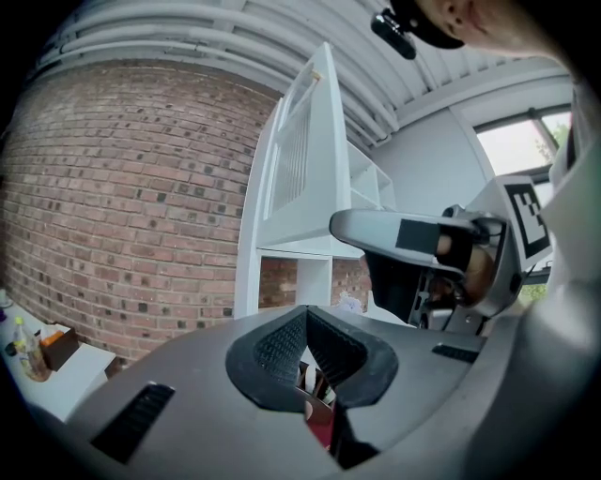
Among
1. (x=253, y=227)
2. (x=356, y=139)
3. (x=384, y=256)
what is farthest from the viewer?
(x=356, y=139)

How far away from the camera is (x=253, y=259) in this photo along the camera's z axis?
14.04 inches

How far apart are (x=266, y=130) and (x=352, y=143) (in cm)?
119.0

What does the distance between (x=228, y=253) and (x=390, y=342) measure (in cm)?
65.3

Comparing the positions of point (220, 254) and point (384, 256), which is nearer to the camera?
point (384, 256)

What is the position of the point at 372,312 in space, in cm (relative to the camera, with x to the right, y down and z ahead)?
(56.1, 60.9, 100.2)

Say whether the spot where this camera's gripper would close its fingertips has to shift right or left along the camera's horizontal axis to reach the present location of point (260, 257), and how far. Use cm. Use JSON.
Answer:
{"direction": "left", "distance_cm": 12.1}

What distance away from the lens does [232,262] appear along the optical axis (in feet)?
1.947

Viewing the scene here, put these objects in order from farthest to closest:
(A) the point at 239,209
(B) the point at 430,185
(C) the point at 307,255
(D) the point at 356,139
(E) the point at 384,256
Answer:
(D) the point at 356,139, (B) the point at 430,185, (A) the point at 239,209, (C) the point at 307,255, (E) the point at 384,256

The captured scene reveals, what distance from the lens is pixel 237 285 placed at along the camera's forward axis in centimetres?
48.8

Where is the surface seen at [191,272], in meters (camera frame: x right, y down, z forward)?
(-0.465, 0.145, 0.492)

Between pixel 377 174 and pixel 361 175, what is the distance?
0.135 meters

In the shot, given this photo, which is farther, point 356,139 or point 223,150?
point 356,139

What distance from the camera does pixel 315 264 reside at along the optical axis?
0.572 meters

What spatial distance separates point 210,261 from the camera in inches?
21.35

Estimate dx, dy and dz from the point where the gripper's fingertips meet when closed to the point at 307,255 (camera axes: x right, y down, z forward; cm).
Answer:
(0.7, 0.4, 34.2)

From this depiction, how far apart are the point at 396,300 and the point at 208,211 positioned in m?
0.694

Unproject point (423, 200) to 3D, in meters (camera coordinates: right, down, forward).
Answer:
(1.063, -0.331, 1.001)

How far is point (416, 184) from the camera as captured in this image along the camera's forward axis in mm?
1066

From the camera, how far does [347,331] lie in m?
0.067

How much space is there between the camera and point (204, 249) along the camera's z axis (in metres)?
0.532

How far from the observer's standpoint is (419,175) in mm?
1042

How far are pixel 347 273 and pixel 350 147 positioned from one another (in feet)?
2.757

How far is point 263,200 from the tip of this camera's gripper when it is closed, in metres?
0.327

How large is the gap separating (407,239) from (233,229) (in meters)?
0.658

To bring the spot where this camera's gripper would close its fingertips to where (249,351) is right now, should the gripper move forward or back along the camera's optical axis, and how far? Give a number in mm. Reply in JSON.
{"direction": "back", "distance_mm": 59}

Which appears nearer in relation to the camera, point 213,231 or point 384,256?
point 384,256
